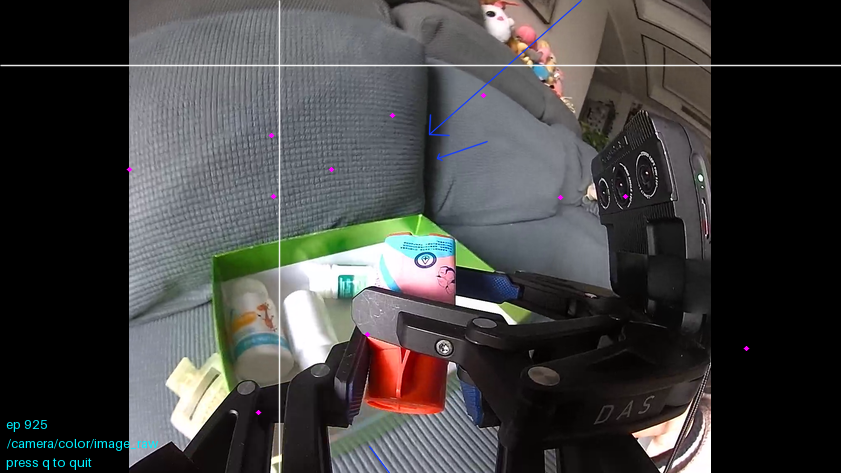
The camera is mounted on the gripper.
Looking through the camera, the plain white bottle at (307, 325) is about 19.7 cm away.
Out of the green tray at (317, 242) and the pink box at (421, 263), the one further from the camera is the green tray.
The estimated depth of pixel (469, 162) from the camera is 48.4 cm.
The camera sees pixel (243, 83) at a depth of 17.0 cm.
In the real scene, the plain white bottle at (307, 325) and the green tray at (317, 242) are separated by 10.5 cm, point to point.
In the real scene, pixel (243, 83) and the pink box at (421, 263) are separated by 24.1 cm, point to point.
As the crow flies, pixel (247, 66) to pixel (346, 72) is 11.1 cm.
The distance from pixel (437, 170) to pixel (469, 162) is 7.6 cm.
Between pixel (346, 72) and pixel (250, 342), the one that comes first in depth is pixel (250, 342).
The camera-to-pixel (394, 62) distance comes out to 27.7 cm.
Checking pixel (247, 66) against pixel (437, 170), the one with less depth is pixel (247, 66).
